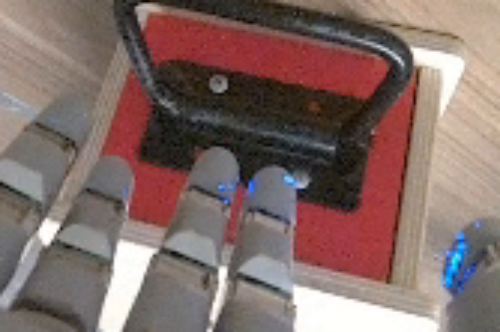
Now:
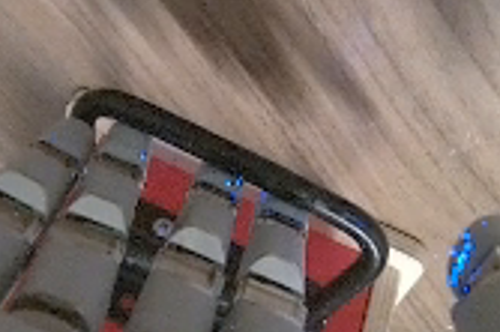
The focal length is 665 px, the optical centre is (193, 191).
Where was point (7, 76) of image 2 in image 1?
out of view
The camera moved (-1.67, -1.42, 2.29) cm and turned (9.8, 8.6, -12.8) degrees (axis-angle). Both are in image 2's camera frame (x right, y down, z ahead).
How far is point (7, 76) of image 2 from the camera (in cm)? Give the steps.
Same point in image 1: out of view, so can't triangulate
Depth ≈ 27.4 cm
